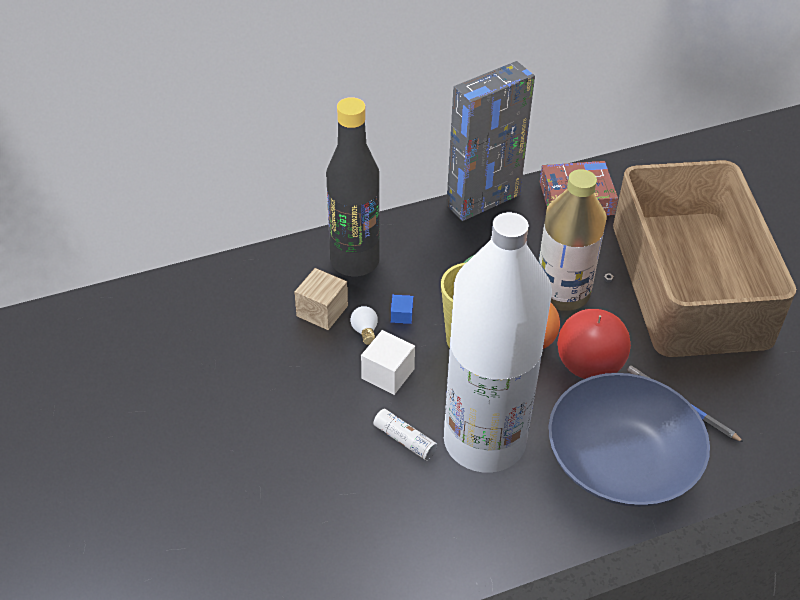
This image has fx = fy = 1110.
(1) Give the depth of the cube at (x=321, y=298) relative to the camera.
Solution: 49.0 inches.
(2) Give the 3D distance separating the cube at (x=321, y=298) and the bottle at (x=573, y=241).
Solution: 11.3 inches.
(3) What is the distance between the box at (x=488, y=139) and the point at (x=613, y=254), measured point to point?
Solution: 8.3 inches.
